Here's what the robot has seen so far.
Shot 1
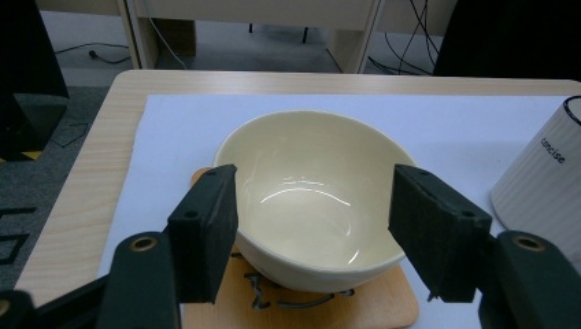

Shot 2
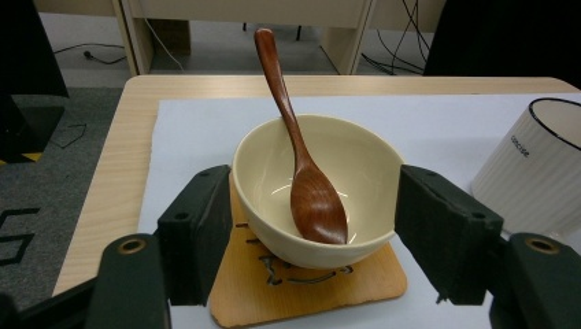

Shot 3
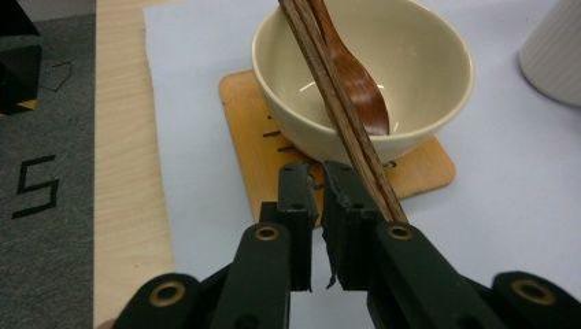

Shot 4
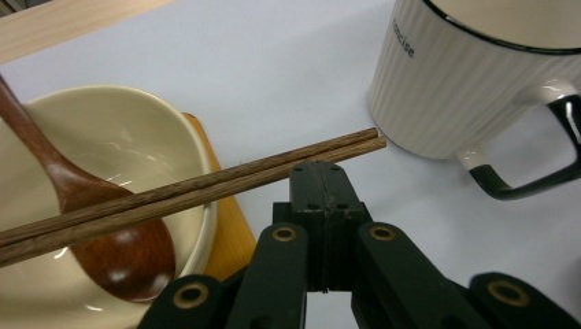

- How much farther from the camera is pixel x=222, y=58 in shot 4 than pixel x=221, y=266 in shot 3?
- 2.5 inches.
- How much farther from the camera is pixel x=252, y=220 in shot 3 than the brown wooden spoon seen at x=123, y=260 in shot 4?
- 1.8 inches.
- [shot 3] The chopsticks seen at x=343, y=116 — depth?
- 5.0 inches.
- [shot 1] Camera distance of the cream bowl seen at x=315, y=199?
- 8.7 inches.
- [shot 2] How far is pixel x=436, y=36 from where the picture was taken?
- 58.5 inches.
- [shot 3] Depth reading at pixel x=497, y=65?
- 10.2 inches.
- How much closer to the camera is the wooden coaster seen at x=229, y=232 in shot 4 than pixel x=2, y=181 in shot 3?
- 29.2 inches.
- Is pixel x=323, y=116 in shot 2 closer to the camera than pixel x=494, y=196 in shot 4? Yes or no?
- No.
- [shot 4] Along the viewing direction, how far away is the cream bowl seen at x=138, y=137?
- 6.4 inches.
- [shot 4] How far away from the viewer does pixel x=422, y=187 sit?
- 7.3 inches.
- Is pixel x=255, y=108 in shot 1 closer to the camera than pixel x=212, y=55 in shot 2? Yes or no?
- Yes.
